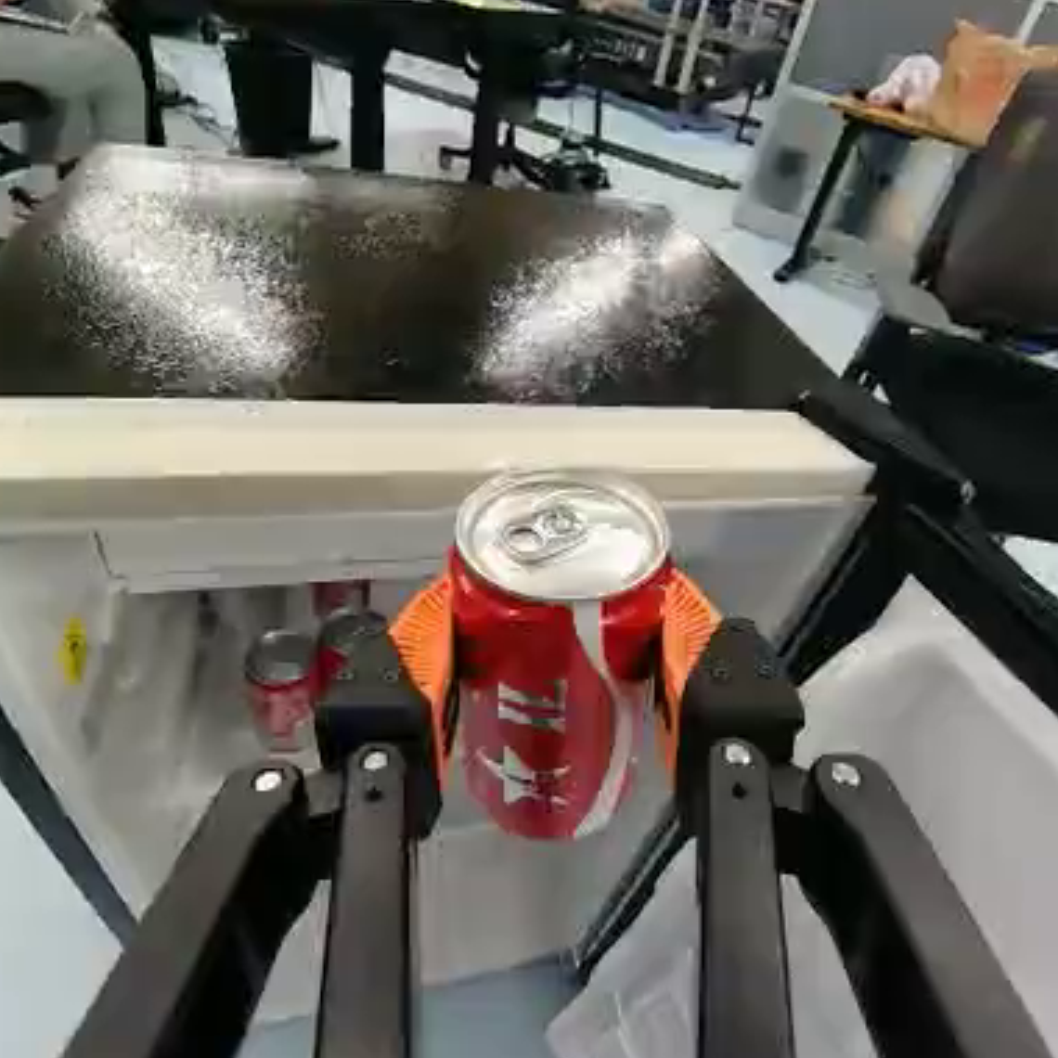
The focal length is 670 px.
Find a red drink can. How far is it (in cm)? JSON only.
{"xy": [561, 627], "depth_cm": 16.1}
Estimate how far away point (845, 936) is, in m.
0.114
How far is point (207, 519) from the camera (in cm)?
25.2
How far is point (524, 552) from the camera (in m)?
0.173
